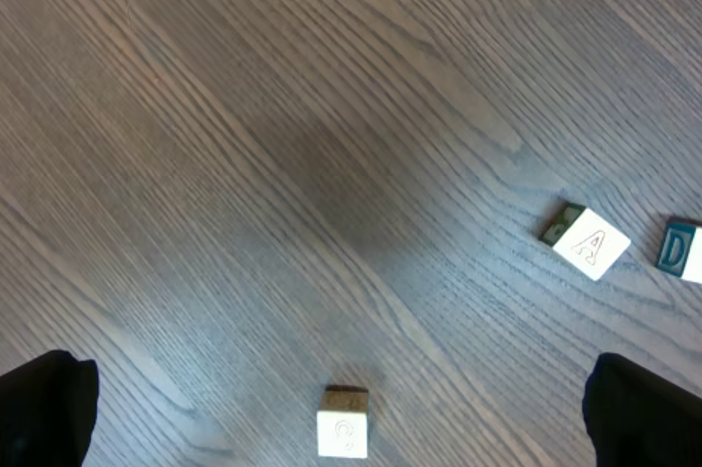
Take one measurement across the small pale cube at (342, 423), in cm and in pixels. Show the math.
True span ≈ 3.0 cm
Edges: (317, 423), (366, 423)
Span in the image = 366 - 317 = 49 px
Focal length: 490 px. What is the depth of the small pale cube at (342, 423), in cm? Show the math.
Depth = focal length · true span / span in the image = 490 · 3.0 / 49 = 30.0 cm
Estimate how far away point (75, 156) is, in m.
0.347
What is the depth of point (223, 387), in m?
0.346
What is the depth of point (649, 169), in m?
0.293
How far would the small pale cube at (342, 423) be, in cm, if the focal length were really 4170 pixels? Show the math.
Depth = focal length · true span / span in the image = 4170 · 3.0 / 49 = 255.3 cm
